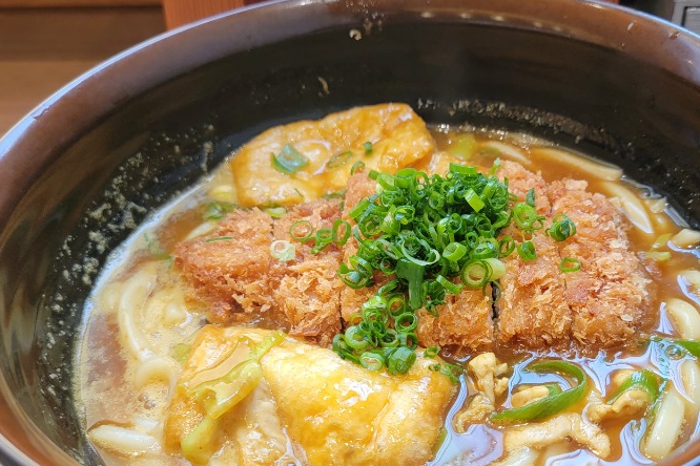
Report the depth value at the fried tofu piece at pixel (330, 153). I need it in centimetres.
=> 36.3 centimetres
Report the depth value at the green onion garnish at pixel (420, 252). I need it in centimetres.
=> 30.7 centimetres
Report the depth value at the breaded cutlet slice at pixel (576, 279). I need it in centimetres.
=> 31.4 centimetres
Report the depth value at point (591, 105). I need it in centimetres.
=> 35.1 centimetres
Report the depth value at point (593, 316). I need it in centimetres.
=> 30.8 centimetres
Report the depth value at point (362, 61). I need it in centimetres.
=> 36.0 centimetres
